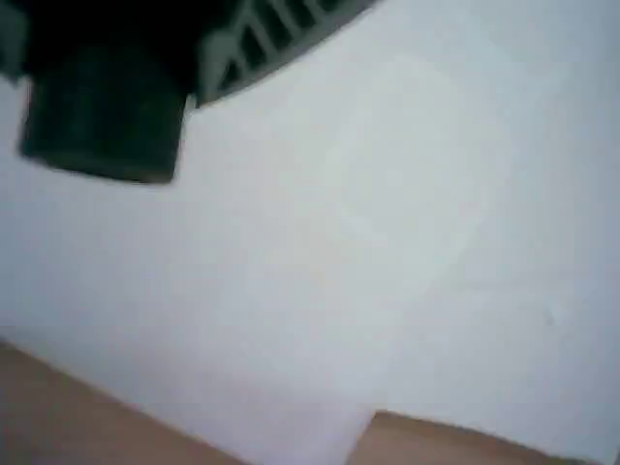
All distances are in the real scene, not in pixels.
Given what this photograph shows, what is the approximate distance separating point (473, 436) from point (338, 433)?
0.231 feet

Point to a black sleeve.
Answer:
(101,125)

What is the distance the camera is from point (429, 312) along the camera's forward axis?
242 millimetres

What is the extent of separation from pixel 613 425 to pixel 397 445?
0.104 meters

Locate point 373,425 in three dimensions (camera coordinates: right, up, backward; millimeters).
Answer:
(38, -109, -241)

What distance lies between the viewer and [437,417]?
0.233 m

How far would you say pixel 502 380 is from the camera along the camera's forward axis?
226 mm

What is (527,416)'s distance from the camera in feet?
0.720

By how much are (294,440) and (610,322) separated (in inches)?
6.96

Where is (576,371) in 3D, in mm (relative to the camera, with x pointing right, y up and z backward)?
(134, -72, -216)

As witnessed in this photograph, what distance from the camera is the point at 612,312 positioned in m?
0.215

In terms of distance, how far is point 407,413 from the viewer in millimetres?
237

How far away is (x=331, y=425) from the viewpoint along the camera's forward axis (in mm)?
247

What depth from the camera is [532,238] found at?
0.231m
